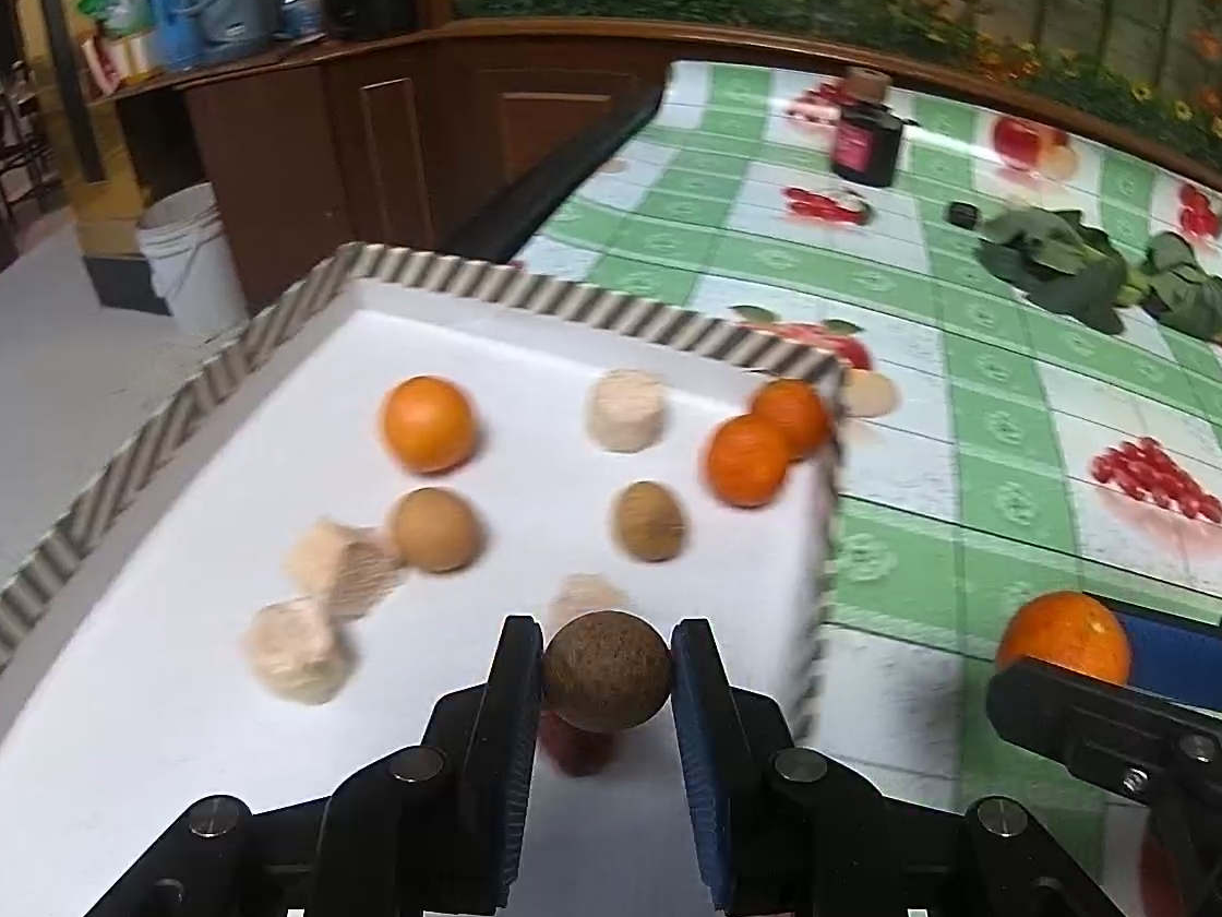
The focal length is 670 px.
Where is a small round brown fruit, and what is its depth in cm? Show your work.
Pixel: (608, 662)
Endpoints: (607, 611), (607, 731)
Size in pixels = 731 - 611 = 120 px
Real size ~ 2.2 cm
Depth = focal length * real size / size in pixels = 670 * 2.2 / 120 = 12.3 cm
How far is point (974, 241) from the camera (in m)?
0.416
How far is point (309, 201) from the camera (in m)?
1.336
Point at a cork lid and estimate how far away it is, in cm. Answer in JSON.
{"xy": [869, 85], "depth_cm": 42.1}
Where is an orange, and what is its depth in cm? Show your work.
Pixel: (426, 420)
Endpoints: (412, 377), (443, 470)
Size in pixels = sqrt((443 - 412)**2 + (470 - 377)**2) = 98 px
Real size ~ 3.4 cm
Depth = focal length * real size / size in pixels = 670 * 3.4 / 98 = 23.2 cm
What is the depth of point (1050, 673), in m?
0.108
